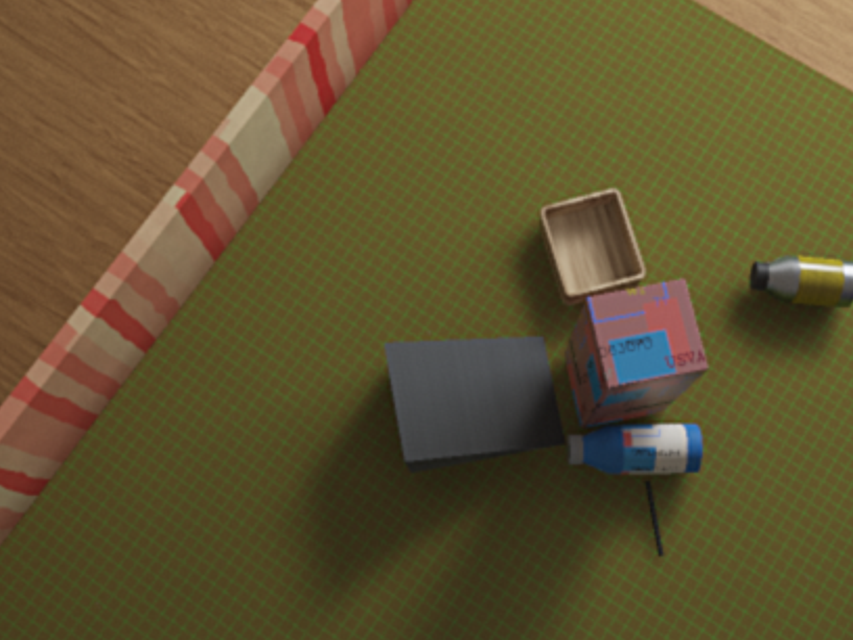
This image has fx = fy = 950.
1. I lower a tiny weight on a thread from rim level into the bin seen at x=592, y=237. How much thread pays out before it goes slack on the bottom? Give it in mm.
31
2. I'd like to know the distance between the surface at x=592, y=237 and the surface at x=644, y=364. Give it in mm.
279
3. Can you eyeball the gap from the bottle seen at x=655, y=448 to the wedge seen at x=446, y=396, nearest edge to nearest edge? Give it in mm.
10
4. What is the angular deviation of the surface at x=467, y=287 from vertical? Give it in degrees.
90
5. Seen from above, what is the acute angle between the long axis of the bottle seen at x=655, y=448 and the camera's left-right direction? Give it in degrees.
0
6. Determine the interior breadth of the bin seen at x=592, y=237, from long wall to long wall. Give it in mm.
82
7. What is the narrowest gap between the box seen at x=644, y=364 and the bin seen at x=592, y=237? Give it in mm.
53
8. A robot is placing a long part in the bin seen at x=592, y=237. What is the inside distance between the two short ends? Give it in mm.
98
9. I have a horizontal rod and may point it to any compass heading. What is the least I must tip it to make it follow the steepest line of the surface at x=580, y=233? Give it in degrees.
0
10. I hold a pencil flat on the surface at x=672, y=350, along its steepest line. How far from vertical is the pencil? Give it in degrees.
90
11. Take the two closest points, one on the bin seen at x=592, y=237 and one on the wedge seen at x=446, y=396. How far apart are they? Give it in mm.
44
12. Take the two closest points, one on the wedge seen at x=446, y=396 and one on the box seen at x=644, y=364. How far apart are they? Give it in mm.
18
